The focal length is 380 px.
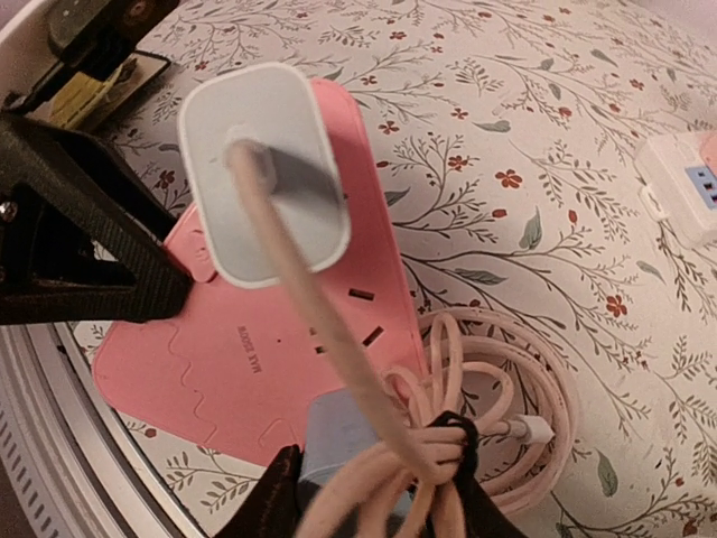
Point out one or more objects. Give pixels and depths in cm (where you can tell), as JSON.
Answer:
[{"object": "flat pink socket", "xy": [225, 348], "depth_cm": 11.0}, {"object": "light blue plug", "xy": [346, 433], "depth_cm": 8.9}, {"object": "white plug", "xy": [263, 169]}]

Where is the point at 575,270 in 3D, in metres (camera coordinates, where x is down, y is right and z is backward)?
(0.002, 0.124, -0.197)

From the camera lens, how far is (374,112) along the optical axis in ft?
0.89

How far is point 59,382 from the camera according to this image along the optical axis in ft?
0.67

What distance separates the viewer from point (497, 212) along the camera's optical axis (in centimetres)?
22.1

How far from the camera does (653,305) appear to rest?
0.591 feet

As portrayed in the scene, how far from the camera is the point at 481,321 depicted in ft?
0.63

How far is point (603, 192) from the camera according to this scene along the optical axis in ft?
0.71

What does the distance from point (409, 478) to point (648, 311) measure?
0.630 feet

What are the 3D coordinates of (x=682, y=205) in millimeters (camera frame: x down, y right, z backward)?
(-38, 203, -179)

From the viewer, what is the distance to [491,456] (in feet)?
0.53

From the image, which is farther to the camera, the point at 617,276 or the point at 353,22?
the point at 353,22

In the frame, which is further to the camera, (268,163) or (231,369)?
(231,369)

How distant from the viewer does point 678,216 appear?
0.19 metres

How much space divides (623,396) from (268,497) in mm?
186

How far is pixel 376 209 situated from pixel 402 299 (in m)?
0.03

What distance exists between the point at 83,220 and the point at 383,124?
21.9cm

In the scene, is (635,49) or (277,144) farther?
(635,49)
